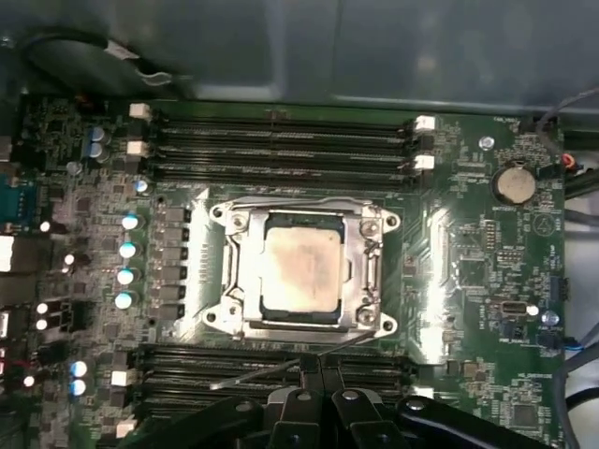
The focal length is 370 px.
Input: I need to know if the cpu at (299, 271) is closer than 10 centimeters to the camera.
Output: No.
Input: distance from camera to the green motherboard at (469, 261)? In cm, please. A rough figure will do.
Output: Approximately 20 centimeters.
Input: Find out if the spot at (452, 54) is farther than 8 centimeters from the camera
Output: Yes.
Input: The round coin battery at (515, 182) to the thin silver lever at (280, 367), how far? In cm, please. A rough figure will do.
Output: Approximately 16 centimeters.
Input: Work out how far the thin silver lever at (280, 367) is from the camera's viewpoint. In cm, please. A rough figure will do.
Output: Approximately 19 centimeters.
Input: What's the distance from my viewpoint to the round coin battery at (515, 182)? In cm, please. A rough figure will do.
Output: Approximately 20 centimeters.
